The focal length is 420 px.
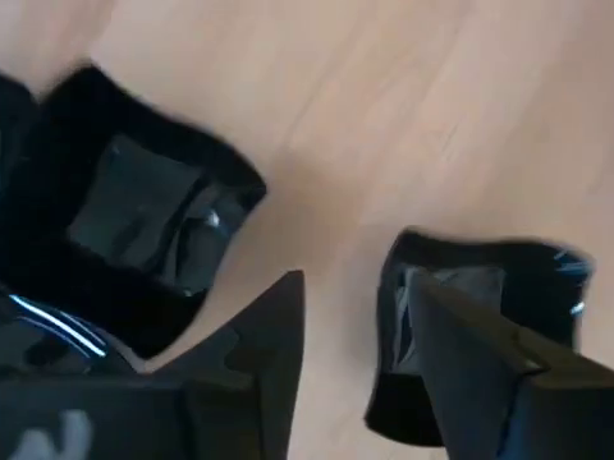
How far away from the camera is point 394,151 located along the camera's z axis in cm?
20.4

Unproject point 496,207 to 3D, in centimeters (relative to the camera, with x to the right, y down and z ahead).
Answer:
(9.9, -1.2, 21.4)

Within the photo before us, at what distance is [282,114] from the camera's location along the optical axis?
0.20 metres

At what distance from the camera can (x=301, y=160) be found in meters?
0.20

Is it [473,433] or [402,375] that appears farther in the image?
[402,375]

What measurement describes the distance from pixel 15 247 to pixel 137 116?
0.237ft

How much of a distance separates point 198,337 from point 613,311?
8.78 inches

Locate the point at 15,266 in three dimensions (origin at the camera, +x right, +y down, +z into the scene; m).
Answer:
(-0.118, 0.015, 0.170)

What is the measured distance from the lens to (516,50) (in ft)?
0.67

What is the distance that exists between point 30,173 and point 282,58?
0.12 metres

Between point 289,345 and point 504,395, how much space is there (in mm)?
38

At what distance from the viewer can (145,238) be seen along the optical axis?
0.18 meters

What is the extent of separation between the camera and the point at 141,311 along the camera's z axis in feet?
0.58

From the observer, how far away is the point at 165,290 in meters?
0.18

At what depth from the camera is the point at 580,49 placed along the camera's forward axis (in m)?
0.21

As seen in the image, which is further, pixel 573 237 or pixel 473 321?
pixel 573 237

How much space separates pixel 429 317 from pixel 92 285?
144mm

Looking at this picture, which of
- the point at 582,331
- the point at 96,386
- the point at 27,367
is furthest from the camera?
the point at 582,331

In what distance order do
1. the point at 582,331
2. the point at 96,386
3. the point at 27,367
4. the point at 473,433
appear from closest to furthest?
the point at 96,386, the point at 473,433, the point at 27,367, the point at 582,331

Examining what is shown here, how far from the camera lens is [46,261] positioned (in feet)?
0.56

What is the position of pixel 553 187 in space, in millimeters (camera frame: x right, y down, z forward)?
(130, -23, 214)
